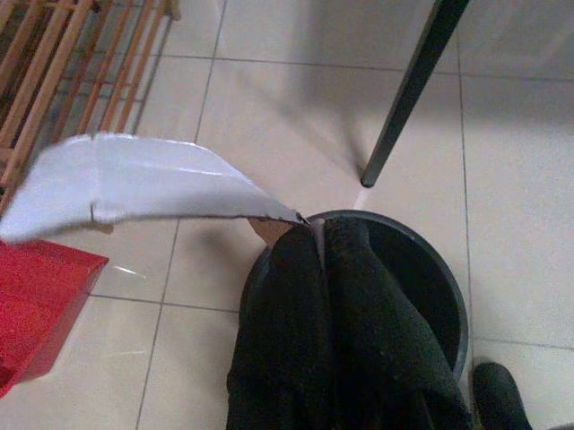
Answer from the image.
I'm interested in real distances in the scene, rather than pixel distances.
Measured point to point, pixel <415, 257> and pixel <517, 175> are 418 mm apart.
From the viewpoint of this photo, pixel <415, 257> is 472 mm away.
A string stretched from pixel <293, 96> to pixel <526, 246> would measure 559 mm.
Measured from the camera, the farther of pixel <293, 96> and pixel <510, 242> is pixel <293, 96>.
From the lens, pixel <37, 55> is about 521 mm away.
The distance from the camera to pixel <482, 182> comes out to 733 mm.
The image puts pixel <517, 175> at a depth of 734 mm.
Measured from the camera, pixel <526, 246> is 693 mm away.
